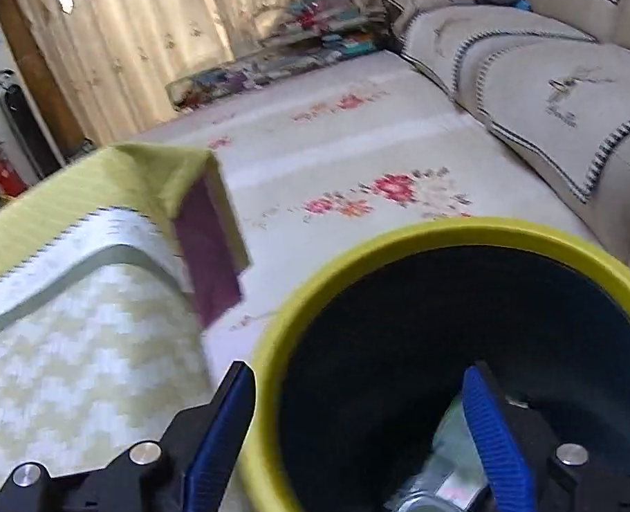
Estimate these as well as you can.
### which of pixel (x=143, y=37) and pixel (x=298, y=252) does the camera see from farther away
Pixel (x=143, y=37)

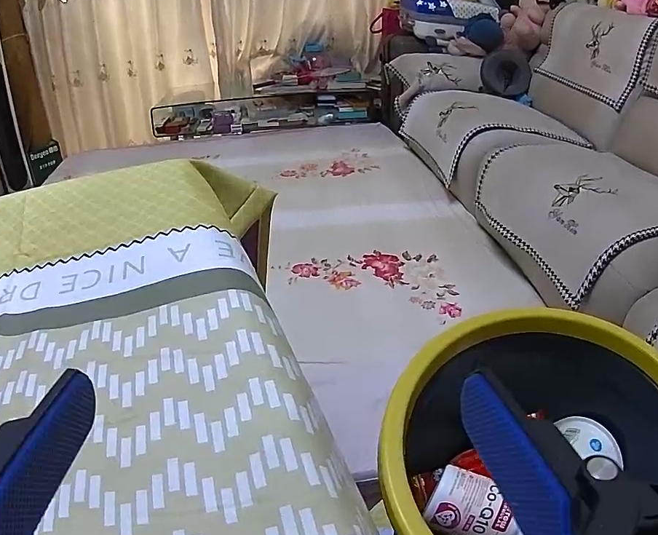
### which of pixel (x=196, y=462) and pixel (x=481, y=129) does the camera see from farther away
Pixel (x=481, y=129)

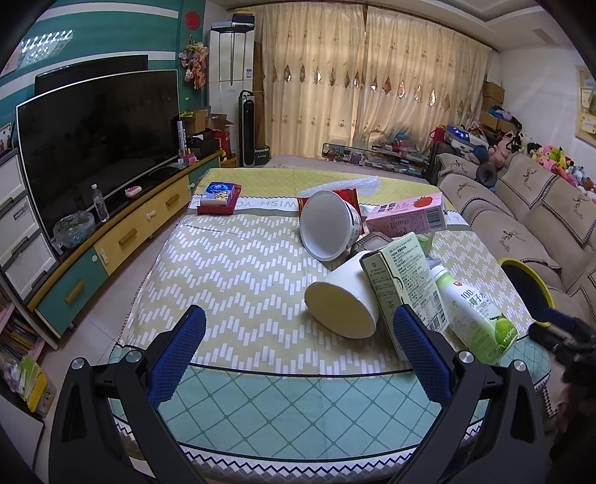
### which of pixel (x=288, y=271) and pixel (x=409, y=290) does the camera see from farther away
Pixel (x=288, y=271)

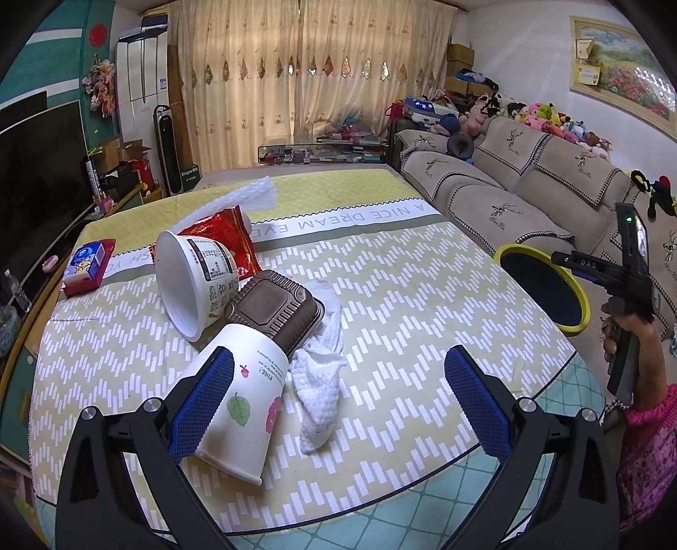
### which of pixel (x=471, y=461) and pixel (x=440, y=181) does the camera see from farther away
Pixel (x=440, y=181)

